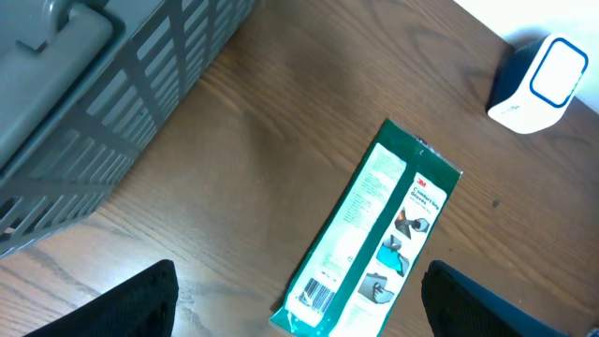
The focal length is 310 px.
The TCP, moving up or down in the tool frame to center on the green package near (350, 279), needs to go 8.4 inches down.
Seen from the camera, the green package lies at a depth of 14.7 inches.
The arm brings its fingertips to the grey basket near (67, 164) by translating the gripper 4.7 inches to the left, 0.3 inches up and 2.7 inches forward.
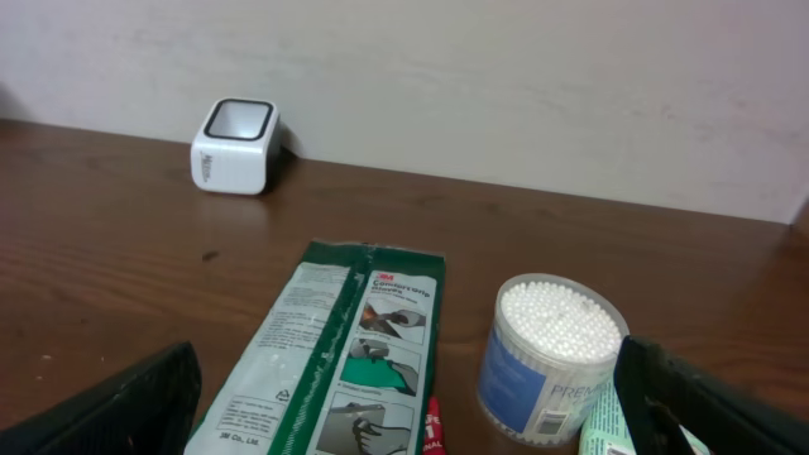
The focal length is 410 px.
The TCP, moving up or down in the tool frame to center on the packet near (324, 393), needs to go 5.2 inches down.
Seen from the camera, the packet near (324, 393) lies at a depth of 10.2 inches.
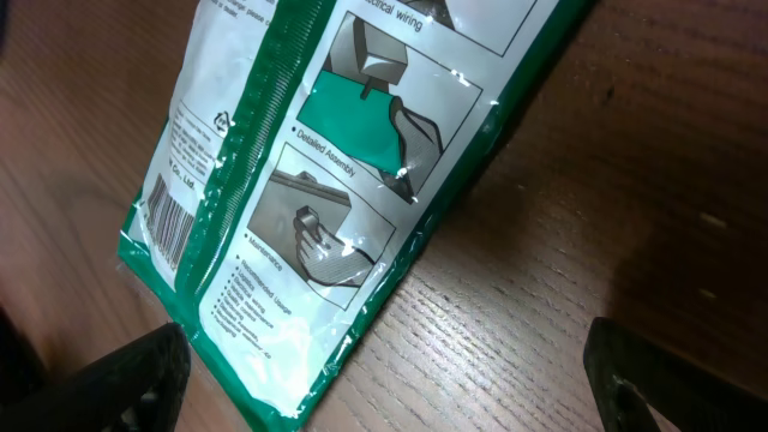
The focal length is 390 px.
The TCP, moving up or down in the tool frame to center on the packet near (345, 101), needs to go 2.0 inches up.
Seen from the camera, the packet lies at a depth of 4.9 inches.
